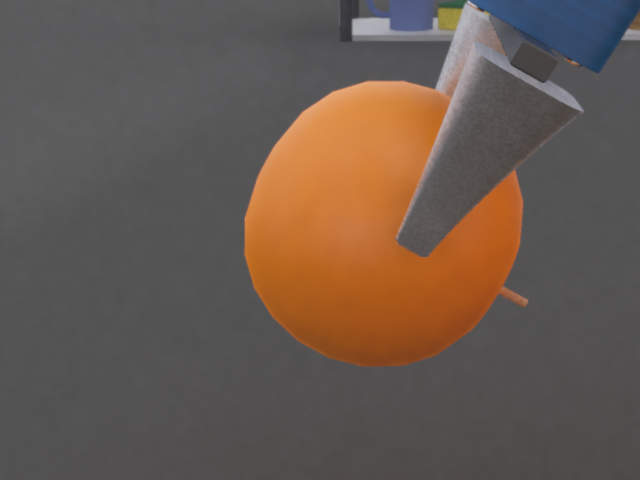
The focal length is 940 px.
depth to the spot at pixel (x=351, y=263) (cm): 23.4
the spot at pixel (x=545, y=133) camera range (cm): 19.4
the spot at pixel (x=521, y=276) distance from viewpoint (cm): 52.0
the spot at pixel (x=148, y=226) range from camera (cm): 61.1
